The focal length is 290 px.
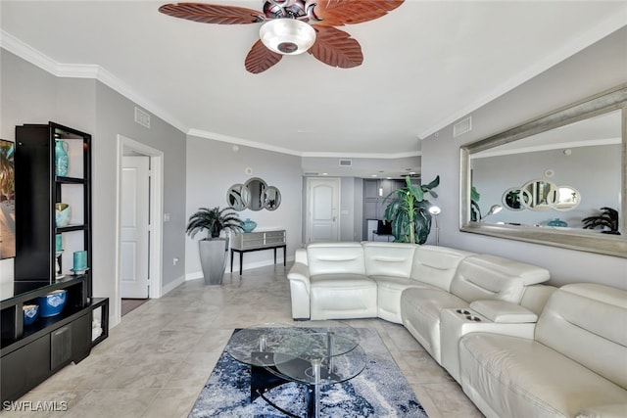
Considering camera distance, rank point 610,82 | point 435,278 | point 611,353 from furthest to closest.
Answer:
point 435,278 > point 610,82 > point 611,353

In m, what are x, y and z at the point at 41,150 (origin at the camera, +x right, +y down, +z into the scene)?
(-2.17, -0.47, 2.30)

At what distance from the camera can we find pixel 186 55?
8.07ft

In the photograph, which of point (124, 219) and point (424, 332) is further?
point (124, 219)

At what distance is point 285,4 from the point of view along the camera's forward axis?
152cm

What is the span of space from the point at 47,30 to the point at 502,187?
4.17 meters

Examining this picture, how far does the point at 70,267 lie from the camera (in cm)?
274

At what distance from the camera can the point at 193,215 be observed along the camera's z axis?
489cm

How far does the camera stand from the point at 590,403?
1.24m

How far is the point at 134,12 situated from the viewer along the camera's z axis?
1.92 metres

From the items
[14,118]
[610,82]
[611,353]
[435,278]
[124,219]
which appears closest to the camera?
[611,353]

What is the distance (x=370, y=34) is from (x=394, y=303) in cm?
262

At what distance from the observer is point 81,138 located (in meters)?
2.70

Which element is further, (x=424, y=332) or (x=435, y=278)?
(x=435, y=278)

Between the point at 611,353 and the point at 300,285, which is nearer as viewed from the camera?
the point at 611,353

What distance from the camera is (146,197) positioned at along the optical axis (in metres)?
3.99

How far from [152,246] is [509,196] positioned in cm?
437

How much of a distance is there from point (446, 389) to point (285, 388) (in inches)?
45.2

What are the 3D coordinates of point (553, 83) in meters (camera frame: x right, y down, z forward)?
(1.99, -1.04, 2.40)

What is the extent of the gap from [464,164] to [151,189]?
417 centimetres

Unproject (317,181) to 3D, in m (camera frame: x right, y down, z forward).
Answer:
(0.13, -0.81, 8.53)

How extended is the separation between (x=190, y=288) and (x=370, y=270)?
2.79 metres

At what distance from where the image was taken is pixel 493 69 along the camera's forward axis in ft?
8.63
